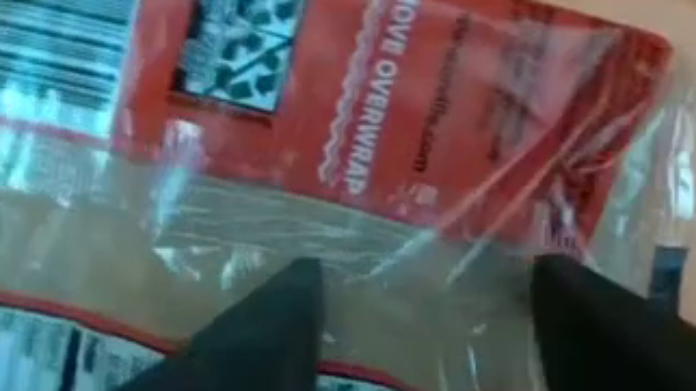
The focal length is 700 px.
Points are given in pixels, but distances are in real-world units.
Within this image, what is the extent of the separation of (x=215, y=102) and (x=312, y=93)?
0.61 inches

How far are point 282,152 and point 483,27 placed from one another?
0.038 metres

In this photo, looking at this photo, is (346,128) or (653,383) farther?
(346,128)

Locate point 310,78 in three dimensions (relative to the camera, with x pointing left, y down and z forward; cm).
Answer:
(0.6, -1.9, 11.0)

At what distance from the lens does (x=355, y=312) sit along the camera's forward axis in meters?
0.110

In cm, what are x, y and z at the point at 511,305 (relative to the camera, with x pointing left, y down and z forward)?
(-2.6, 1.7, 11.1)

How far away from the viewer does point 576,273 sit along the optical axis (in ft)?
0.315

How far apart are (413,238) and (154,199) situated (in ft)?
0.136

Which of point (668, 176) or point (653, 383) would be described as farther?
point (668, 176)

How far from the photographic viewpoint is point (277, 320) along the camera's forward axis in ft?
0.264

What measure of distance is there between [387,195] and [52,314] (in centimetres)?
5.5

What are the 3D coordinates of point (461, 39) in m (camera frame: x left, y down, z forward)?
(-0.018, -0.025, 0.111)

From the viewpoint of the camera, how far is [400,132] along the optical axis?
11.0 centimetres

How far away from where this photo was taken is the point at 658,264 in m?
0.114

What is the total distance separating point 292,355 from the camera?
82 millimetres

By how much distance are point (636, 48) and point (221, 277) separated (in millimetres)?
77

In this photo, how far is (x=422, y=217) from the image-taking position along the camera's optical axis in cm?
11.1

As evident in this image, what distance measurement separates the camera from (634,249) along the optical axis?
113mm

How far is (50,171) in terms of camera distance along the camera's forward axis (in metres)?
0.110

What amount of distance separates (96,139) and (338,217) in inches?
1.58

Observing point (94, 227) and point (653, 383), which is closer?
point (653, 383)
